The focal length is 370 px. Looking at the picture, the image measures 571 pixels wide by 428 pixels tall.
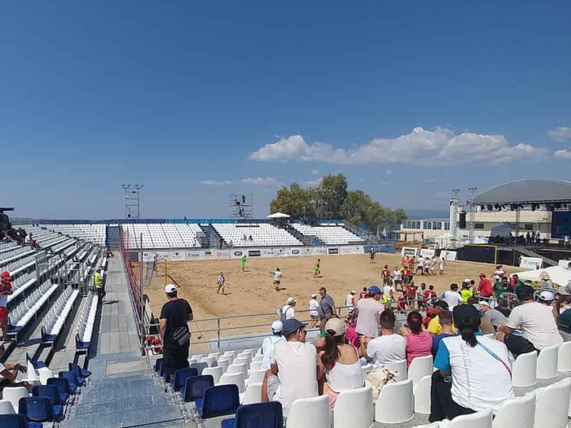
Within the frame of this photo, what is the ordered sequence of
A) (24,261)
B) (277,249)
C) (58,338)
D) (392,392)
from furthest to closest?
(277,249) → (24,261) → (58,338) → (392,392)

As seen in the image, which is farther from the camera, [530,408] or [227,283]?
[227,283]

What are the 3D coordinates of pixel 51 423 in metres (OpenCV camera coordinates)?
(-2.63, 2.36, 3.98)

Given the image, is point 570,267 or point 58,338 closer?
point 58,338

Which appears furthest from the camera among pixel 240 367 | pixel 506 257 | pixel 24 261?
pixel 506 257

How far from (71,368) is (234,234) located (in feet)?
130

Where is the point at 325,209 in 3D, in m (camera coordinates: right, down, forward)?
(8.15, -0.82, 76.95)

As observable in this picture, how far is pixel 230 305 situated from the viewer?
1765 cm

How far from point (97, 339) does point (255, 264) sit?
2304cm

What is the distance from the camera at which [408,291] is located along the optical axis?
51.8 ft

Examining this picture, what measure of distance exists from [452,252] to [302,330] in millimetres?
35575

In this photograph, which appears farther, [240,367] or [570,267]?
[570,267]

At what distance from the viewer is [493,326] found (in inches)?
228

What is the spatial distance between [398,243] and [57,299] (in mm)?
49436

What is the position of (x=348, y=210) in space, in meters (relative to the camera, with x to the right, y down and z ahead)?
(13.17, -0.68, 79.13)

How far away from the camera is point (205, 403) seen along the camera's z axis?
395 centimetres

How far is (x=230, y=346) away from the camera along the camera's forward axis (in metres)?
9.99

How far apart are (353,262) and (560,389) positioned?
1283 inches

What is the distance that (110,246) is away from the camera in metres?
39.7

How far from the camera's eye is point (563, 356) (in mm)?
5185

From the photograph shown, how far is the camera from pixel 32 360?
735cm

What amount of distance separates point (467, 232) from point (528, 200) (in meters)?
10.9

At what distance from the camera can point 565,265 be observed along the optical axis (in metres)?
25.6
